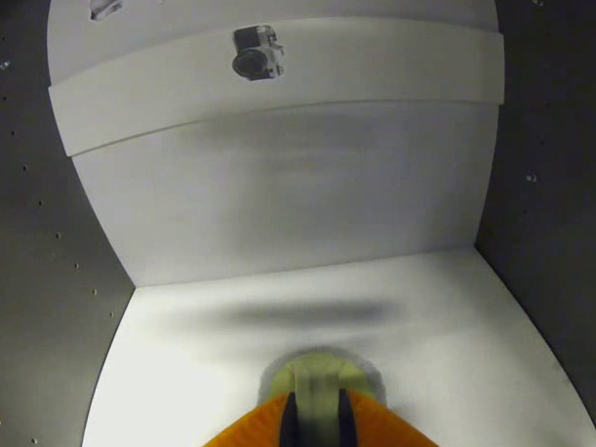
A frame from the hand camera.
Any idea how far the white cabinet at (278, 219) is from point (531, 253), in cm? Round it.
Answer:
21
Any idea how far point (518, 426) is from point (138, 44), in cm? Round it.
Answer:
41
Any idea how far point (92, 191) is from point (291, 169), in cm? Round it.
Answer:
18
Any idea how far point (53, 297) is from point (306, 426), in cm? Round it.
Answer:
20
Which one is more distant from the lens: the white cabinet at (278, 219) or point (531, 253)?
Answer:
white cabinet at (278, 219)
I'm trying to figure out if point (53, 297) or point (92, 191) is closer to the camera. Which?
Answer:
point (53, 297)
